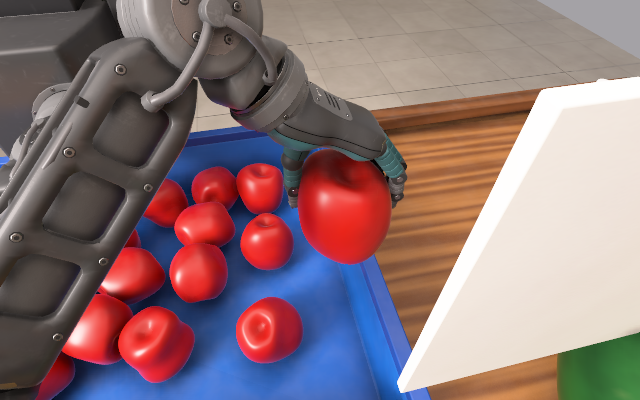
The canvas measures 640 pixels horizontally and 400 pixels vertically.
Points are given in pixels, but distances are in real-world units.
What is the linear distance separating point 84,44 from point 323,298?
569 mm

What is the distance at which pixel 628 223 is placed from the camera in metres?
0.204

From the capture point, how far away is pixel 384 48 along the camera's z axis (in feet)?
11.005

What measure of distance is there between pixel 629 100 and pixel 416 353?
0.798 ft

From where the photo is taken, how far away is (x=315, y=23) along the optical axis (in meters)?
3.741

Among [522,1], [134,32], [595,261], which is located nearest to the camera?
[134,32]

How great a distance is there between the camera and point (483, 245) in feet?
0.610

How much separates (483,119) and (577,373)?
0.883 meters

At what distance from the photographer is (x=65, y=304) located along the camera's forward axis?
20.8 centimetres

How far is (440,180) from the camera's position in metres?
0.991

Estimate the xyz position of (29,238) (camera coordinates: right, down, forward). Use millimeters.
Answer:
(-149, 20, 187)

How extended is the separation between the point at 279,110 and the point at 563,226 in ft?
0.603

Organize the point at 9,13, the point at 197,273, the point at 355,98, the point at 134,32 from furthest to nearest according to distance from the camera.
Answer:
1. the point at 355,98
2. the point at 197,273
3. the point at 9,13
4. the point at 134,32

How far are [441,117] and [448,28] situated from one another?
3.069 meters

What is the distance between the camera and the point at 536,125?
0.137 m

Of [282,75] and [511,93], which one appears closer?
[282,75]

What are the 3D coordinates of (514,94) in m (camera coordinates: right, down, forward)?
(0.627, -0.340, 1.175)

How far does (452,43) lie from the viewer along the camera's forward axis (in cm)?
342.7

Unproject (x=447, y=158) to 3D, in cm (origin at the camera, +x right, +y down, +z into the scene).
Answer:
(36.8, -12.0, 105.3)

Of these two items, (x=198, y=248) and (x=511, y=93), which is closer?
(x=198, y=248)

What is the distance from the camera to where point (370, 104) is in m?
2.722

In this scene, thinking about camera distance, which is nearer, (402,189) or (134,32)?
(134,32)

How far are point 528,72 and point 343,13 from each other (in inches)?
77.37
